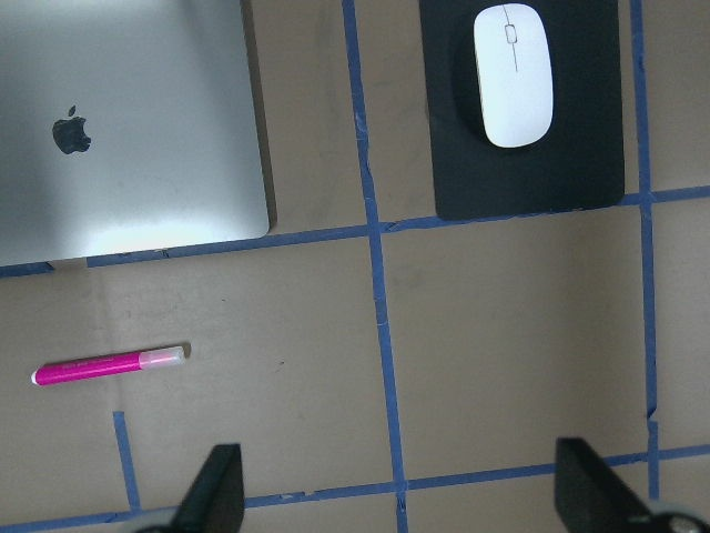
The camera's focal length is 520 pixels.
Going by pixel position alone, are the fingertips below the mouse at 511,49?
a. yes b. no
a
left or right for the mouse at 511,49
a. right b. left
a
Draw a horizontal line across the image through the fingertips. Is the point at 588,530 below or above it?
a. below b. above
a
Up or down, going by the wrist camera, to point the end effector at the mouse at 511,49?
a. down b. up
b
